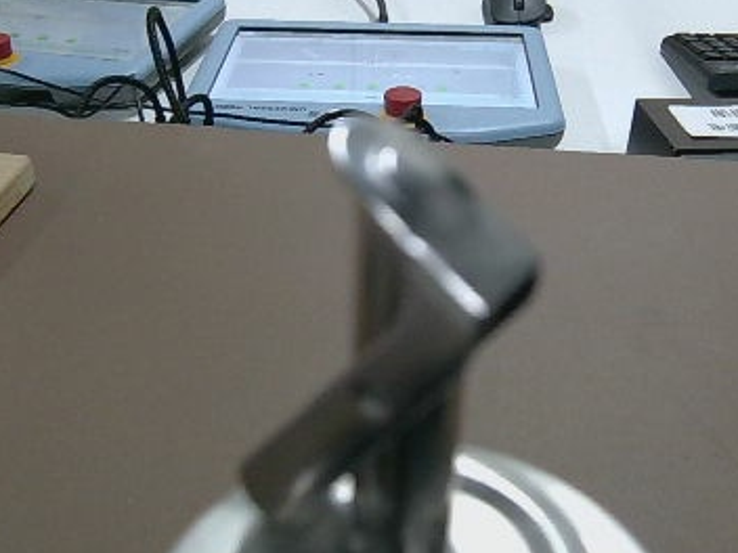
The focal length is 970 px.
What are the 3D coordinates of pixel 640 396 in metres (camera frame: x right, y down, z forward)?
(0.101, 0.045, 0.360)

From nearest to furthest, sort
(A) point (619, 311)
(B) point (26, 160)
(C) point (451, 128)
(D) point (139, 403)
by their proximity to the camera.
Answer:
(D) point (139, 403)
(A) point (619, 311)
(B) point (26, 160)
(C) point (451, 128)

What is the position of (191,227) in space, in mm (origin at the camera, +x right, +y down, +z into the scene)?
(-82, -23, 450)

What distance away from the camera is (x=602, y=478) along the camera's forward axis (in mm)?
325

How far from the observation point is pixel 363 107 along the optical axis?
74.0cm

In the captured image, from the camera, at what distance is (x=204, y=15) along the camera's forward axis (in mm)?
885

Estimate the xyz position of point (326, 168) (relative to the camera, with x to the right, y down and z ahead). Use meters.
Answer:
(-0.022, -0.056, 0.498)

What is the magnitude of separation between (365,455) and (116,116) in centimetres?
63.7

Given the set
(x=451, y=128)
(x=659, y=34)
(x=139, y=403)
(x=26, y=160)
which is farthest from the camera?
(x=659, y=34)

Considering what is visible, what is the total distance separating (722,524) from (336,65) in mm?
579

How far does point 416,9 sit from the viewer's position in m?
1.017

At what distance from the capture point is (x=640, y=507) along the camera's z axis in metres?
0.315

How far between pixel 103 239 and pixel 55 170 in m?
0.074

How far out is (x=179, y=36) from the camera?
33.05 inches

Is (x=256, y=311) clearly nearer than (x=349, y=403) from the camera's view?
No

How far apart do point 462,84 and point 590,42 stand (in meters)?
0.231

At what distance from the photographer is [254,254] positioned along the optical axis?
1.419 feet

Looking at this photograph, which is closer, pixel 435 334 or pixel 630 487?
pixel 435 334

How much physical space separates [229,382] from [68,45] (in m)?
0.565

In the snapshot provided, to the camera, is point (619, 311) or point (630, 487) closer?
point (630, 487)

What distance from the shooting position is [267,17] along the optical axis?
38.75 inches

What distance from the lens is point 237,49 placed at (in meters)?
0.837

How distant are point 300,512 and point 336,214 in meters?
0.279
